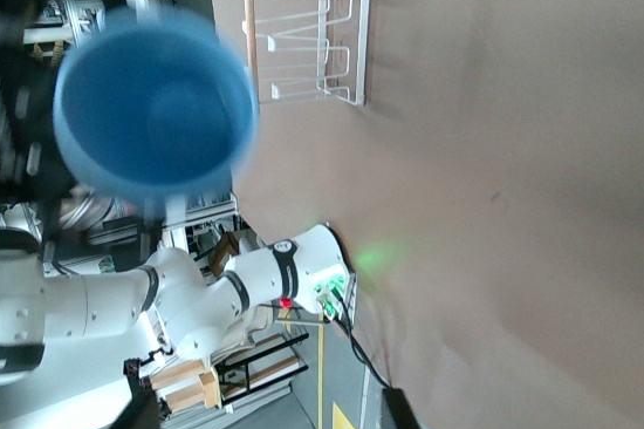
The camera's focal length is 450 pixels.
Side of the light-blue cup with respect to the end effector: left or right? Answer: left
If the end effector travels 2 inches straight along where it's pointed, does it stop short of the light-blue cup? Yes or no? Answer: yes
